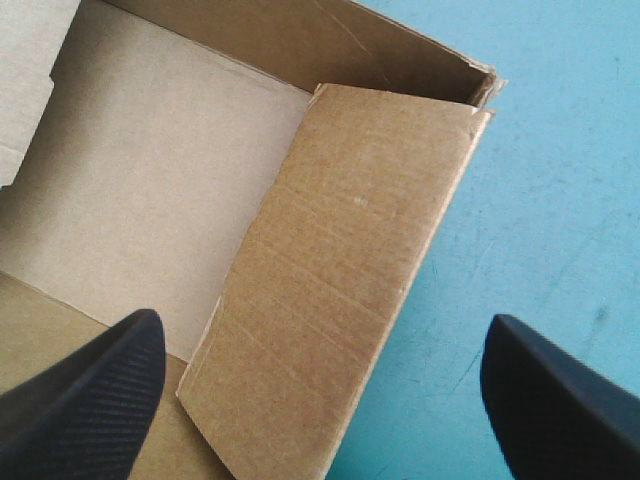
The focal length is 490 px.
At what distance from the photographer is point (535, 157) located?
11.30 inches

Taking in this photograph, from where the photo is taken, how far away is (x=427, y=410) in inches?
11.26

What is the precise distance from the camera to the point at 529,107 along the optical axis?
0.288 m

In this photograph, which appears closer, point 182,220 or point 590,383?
point 590,383

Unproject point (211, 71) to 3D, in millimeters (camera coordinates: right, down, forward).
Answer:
(-65, -88, 300)

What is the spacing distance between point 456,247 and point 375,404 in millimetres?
103

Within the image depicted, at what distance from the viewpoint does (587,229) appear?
284mm

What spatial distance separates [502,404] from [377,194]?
100mm

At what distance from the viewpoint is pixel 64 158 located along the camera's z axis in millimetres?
304

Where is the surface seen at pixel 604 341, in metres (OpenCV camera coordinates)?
(0.161, 0.070, 0.281)

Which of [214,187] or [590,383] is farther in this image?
[214,187]

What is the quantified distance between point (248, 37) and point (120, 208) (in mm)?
130

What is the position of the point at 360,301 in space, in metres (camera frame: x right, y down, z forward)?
(0.016, 0.032, 0.186)

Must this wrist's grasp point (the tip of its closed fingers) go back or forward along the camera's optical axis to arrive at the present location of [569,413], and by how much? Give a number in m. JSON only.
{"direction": "back", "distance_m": 0.038}

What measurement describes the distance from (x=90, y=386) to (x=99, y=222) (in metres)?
0.237

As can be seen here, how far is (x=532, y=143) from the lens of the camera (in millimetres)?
287

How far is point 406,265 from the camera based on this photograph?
0.177 metres

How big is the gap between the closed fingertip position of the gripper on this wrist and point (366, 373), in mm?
61

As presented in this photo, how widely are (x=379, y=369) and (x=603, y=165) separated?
6.83 inches

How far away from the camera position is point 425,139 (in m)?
0.187

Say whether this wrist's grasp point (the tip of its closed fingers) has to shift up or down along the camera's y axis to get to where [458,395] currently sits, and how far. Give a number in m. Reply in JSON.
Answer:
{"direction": "down", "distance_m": 0.070}

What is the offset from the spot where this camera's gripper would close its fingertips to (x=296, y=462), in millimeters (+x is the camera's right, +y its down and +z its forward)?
(-10, 59, 62)

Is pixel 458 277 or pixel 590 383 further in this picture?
pixel 458 277

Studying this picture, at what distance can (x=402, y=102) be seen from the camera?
0.656ft
